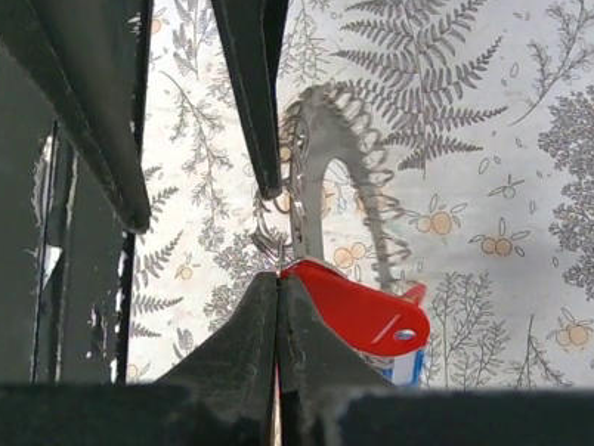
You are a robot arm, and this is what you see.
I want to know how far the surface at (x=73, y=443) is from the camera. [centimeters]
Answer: 3.2 centimeters
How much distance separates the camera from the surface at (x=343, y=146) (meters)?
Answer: 0.359 meters
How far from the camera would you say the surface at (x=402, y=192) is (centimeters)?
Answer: 34.7 centimeters
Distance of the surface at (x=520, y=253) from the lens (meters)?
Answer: 0.329 meters
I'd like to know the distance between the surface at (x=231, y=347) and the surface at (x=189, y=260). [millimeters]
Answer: 285 millimeters
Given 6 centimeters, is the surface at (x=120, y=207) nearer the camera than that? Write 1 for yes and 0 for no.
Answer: 0
